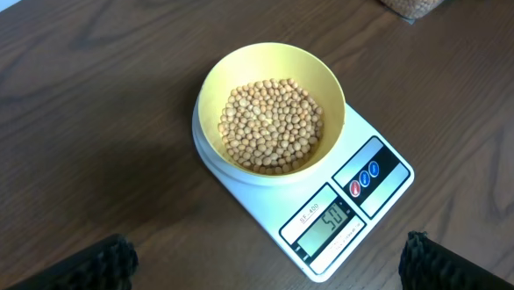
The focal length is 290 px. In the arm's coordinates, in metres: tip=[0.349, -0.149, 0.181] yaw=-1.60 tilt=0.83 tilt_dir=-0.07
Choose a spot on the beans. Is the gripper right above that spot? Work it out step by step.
Beans: at (273, 124)
Spot straight below the gripper: (260, 260)
Offset right in the image ≈ 0.009 m
Offset up in the image ≈ 0.121 m
Image right, in the arm's axes = (cos(yaw), sin(yaw)) = (cos(-1.60), sin(-1.60)) = (-0.029, -1.000)
Image up, in the arm's axes = (-sin(yaw), cos(yaw)) = (1.000, -0.029)
Move = offset right × image right + offset up × image up = 0.009 × (-0.029, -1.000) + 0.121 × (1.000, -0.029) = (0.121, -0.013) m
Target = tip + move = (0.349, -0.149) + (0.121, -0.013) = (0.470, -0.162) m
Distance to move = √(0.121² + (-0.013)²) = 0.122 m
Lined up (within 0.02 m)? 0.122 ≥ 0.02, so no
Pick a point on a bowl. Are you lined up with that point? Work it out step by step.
Bowl: at (250, 65)
Spot straight below the gripper: (260, 260)
Offset right in the image ≈ -0.014 m
Offset up in the image ≈ 0.170 m
Image right, in the arm's axes = (cos(yaw), sin(yaw)) = (cos(-1.60), sin(-1.60)) = (-0.029, -1.000)
Image up, in the arm's axes = (-sin(yaw), cos(yaw)) = (1.000, -0.029)
Move = offset right × image right + offset up × image up = -0.014 × (-0.029, -1.000) + 0.170 × (1.000, -0.029) = (0.170, 0.009) m
Target = tip + move = (0.349, -0.149) + (0.170, 0.009) = (0.519, -0.140) m
Distance to move = √(0.170² + 0.009²) = 0.170 m
Lined up (within 0.02 m)? 0.170 ≥ 0.02, so no
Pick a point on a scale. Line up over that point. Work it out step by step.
Scale: at (268, 203)
Spot straight below the gripper: (260, 260)
Offset right in the image ≈ 0.007 m
Offset up in the image ≈ 0.050 m
Image right, in the arm's axes = (cos(yaw), sin(yaw)) = (cos(-1.60), sin(-1.60)) = (-0.029, -1.000)
Image up, in the arm's axes = (-sin(yaw), cos(yaw)) = (1.000, -0.029)
Move = offset right × image right + offset up × image up = 0.007 × (-0.029, -1.000) + 0.050 × (1.000, -0.029) = (0.050, -0.008) m
Target = tip + move = (0.349, -0.149) + (0.050, -0.008) = (0.399, -0.157) m
Distance to move = √(0.050² + (-0.008)²) = 0.051 m
Lined up before moving (within 0.02 m)? 0.051 ≥ 0.02, so no
